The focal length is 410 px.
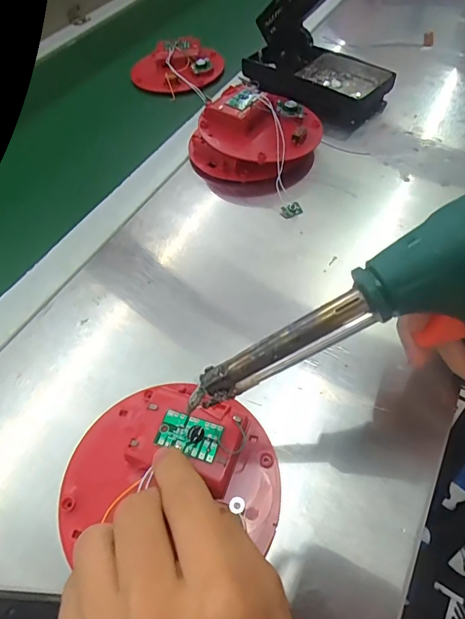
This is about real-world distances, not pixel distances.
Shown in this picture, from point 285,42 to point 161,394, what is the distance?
45.7 centimetres

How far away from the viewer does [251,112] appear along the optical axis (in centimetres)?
39.6

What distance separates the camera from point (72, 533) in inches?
8.80

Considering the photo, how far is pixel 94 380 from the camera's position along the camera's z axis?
0.286 meters

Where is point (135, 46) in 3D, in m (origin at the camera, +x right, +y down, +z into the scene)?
(-0.255, -0.694, 1.090)

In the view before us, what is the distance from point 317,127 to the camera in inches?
16.68

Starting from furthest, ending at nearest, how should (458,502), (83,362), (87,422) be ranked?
(458,502) → (83,362) → (87,422)

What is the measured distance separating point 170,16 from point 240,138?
867 mm

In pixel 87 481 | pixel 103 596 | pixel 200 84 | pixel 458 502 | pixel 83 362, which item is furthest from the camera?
pixel 200 84

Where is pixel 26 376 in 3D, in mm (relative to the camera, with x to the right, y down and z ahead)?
(-146, 47, 292)

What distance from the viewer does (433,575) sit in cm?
32.0

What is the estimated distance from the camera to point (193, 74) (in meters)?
0.543

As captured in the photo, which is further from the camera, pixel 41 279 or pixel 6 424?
pixel 41 279

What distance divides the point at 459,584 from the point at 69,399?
0.317 m

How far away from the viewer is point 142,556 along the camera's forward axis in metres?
0.153

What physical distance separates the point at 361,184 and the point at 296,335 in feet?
0.869

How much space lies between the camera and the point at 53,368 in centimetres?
29.5

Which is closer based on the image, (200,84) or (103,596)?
(103,596)

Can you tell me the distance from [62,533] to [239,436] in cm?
10.9

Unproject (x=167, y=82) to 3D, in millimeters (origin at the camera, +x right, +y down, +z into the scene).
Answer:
(-85, -294, 533)

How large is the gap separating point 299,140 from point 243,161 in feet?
0.195

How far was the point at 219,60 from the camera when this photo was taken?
573mm

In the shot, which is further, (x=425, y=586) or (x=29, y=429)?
(x=425, y=586)
